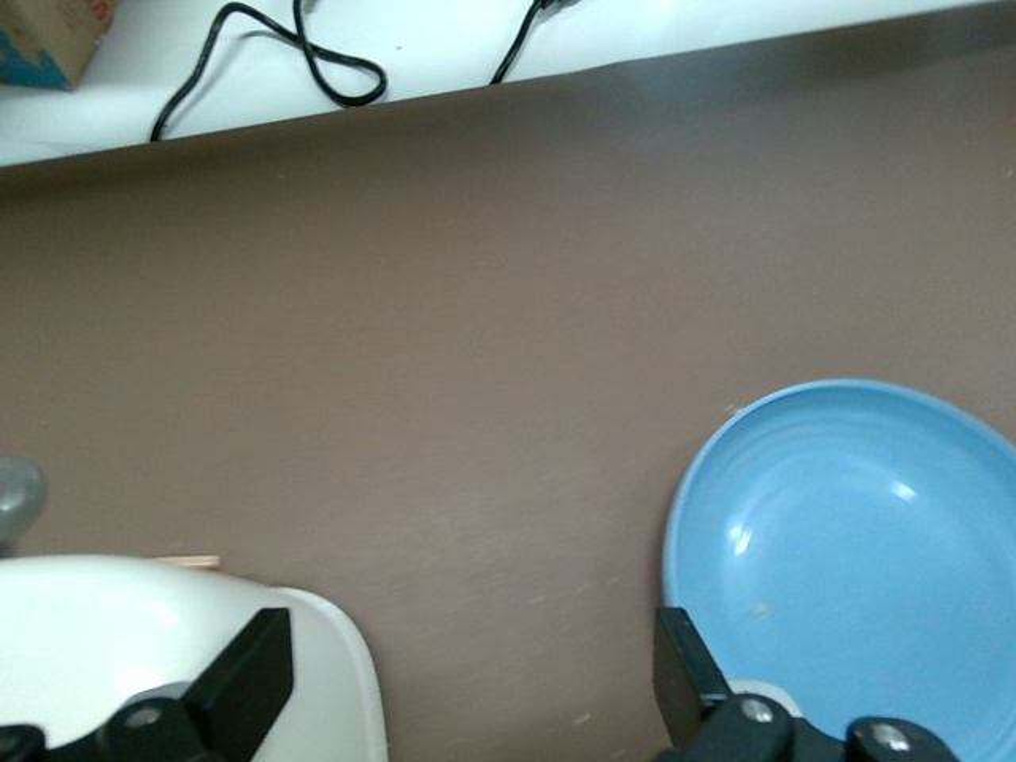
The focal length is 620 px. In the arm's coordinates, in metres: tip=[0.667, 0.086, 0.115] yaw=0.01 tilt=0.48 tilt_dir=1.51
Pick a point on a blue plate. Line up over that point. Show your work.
Blue plate: pixel (859, 526)
Spot straight below the gripper: (484, 630)
Error right in the picture ≈ 0.183 m
Error up in the picture ≈ 0.043 m
Picture right, in the arm's axes = (cos(yaw), sin(yaw)) = (cos(0.01), sin(0.01)) = (1.000, 0.010)
Picture up, in the arm's axes = (-sin(yaw), cos(yaw)) = (-0.010, 1.000)
Move = error right · picture right + error up · picture up = 0.183 · (1.000, 0.010) + 0.043 · (-0.010, 1.000) = (0.183, 0.045) m
Goal = tip + move = (0.667, 0.086) + (0.183, 0.045) = (0.850, 0.131) m
Length of the move = √(0.183² + 0.045²) = 0.188 m
Lined up to begin with (within 0.02 m)? 0.188 ≥ 0.02, so no
